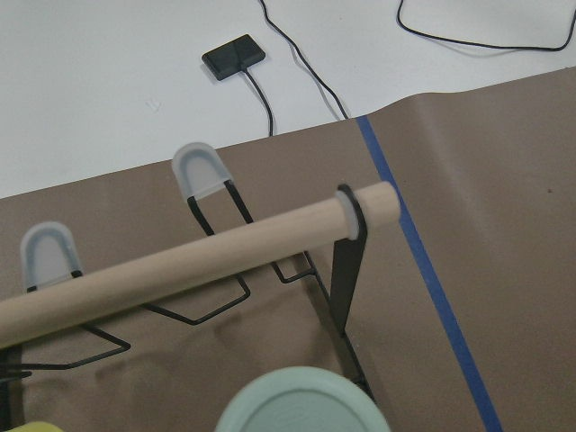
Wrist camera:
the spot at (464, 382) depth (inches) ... 10.8
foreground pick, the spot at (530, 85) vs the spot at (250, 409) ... spot at (250, 409)
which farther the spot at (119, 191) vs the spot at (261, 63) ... spot at (261, 63)
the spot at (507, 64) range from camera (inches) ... 21.2
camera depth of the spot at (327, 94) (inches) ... 20.7
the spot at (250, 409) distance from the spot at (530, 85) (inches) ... 15.2
